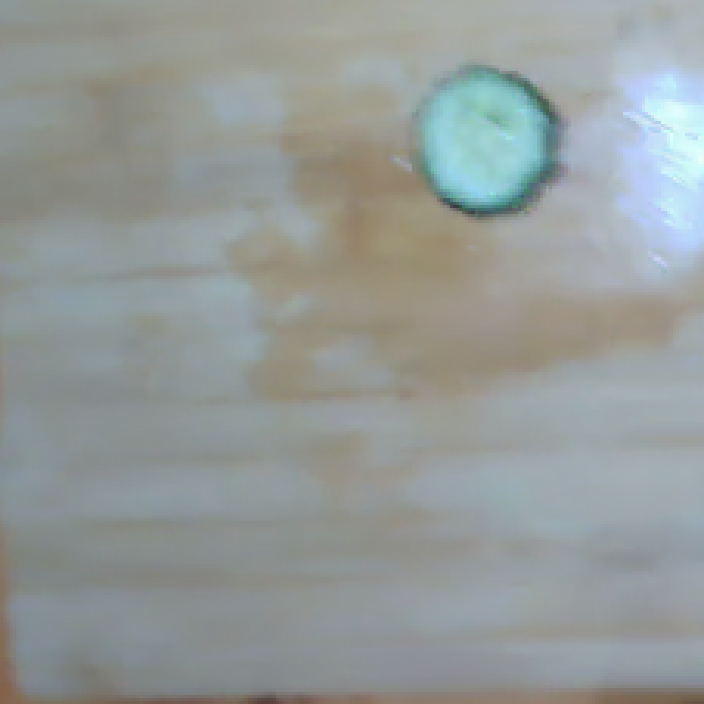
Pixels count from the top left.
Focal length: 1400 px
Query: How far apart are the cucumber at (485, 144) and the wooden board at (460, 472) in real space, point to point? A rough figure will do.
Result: 97 mm
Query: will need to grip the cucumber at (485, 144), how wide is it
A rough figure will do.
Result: 40 mm
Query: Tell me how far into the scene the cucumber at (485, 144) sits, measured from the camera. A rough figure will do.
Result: 393 mm
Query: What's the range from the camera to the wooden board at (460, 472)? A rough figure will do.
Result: 422 mm
